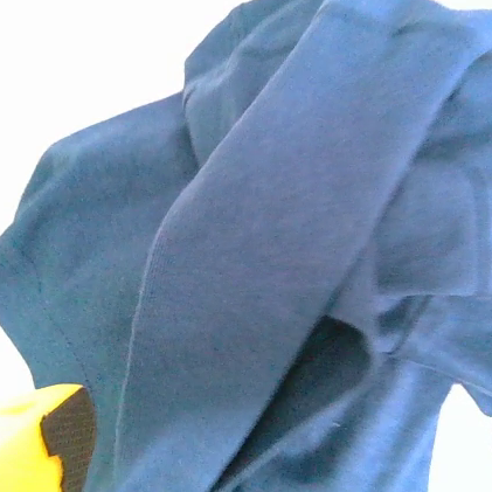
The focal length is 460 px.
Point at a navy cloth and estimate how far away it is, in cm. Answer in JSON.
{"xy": [268, 260], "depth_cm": 11.9}
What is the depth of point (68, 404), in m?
0.085
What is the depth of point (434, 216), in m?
0.141
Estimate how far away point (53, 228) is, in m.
0.164
